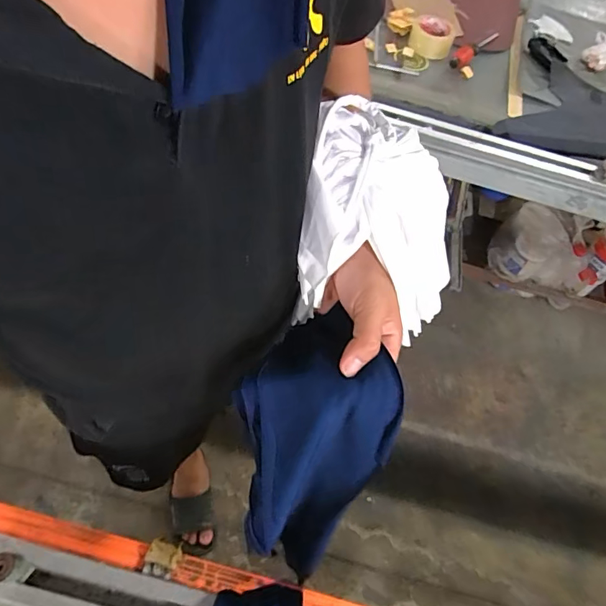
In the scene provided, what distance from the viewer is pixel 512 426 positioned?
4.867 feet

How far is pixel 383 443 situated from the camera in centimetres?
37.1

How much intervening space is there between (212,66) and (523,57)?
115.1 cm

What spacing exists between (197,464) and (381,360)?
1.01m

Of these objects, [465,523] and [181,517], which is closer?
[181,517]

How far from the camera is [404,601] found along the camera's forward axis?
1178mm

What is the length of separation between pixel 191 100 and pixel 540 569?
5.053 feet

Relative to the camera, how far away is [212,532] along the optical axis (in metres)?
1.24

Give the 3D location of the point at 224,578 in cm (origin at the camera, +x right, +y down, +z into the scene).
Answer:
(-12.4, 44.4, 75.4)

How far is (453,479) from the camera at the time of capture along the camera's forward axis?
141.4 cm

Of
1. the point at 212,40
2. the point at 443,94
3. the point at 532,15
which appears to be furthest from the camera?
the point at 532,15

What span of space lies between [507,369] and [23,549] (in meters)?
1.51

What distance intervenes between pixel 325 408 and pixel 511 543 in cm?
126.7

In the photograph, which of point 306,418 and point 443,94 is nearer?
point 306,418

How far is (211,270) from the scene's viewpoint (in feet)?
1.02

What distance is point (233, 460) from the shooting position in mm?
1342

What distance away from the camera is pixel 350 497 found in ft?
1.40

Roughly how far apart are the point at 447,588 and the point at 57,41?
1.46 meters

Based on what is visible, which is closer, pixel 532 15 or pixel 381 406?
pixel 381 406

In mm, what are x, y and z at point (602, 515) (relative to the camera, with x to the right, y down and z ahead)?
(904, 641, 1338)

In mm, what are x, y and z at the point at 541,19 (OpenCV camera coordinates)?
(634, -754, 1164)

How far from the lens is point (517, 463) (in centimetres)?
141.6

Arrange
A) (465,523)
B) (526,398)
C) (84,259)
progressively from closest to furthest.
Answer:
(84,259) < (465,523) < (526,398)
